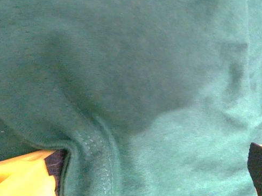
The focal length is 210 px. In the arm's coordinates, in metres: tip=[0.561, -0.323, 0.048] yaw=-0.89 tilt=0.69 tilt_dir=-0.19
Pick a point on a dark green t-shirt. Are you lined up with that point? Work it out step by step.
Dark green t-shirt: at (143, 56)
Where the gripper would land if it went straight down: (140, 145)
Error right in the image ≈ 0.002 m
Error up in the image ≈ 0.046 m
Image right, in the arm's axes = (cos(yaw), sin(yaw)) = (cos(-0.89), sin(-0.89)) = (0.629, -0.777)
Image up, in the arm's axes = (-sin(yaw), cos(yaw)) = (0.777, 0.629)
Move = error right × image right + error up × image up = 0.002 × (0.629, -0.777) + 0.046 × (0.777, 0.629) = (0.037, 0.027) m
Goal = tip + move = (0.561, -0.323) + (0.037, 0.027) = (0.598, -0.296) m
Distance to move = √(0.037² + 0.027²) = 0.046 m
Lined up (within 0.02 m)? 0.046 ≥ 0.02, so no
